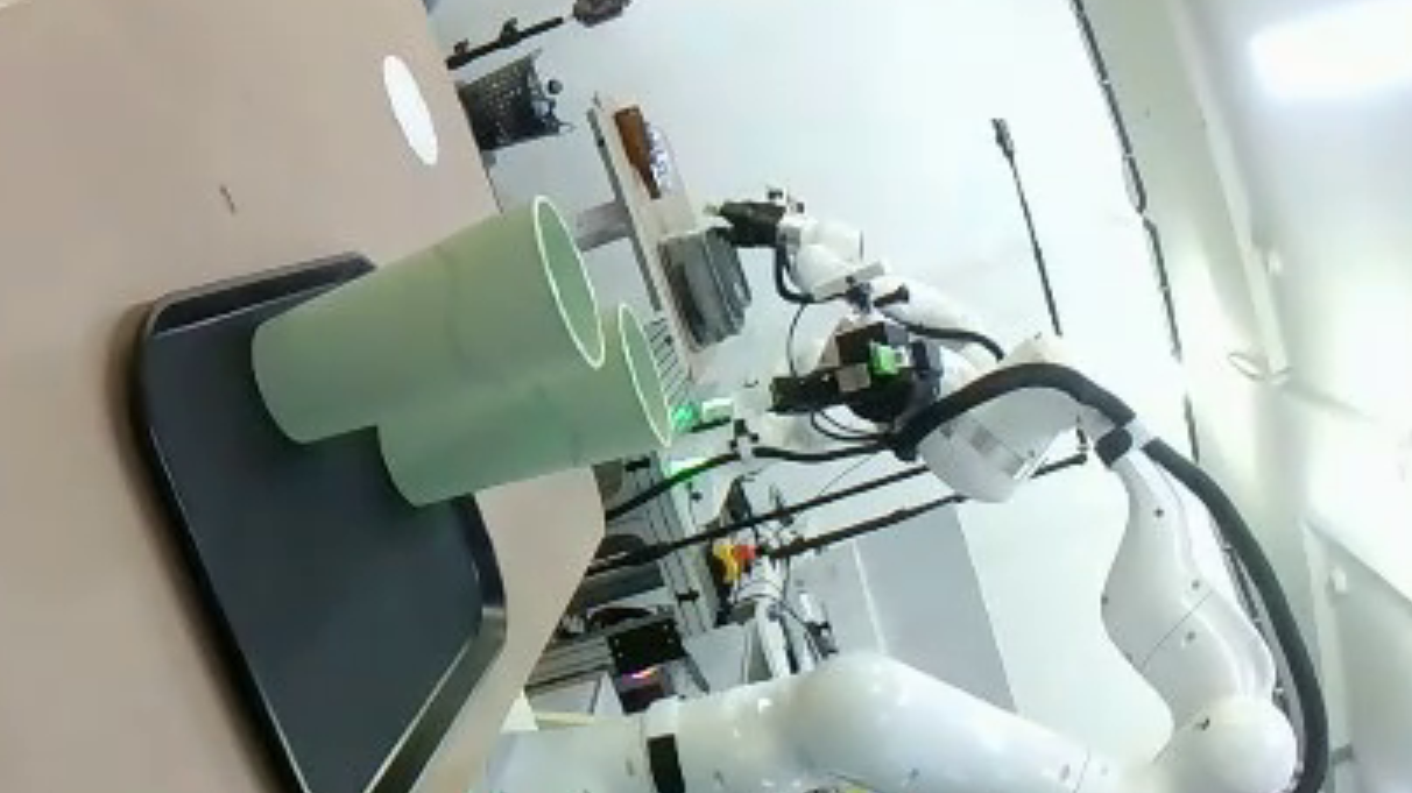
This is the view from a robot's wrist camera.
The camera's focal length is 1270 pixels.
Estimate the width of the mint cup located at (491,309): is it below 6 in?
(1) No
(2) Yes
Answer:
2
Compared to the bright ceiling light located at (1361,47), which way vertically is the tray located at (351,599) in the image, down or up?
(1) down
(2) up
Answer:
1
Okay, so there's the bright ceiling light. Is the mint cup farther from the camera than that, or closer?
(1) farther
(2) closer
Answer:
2
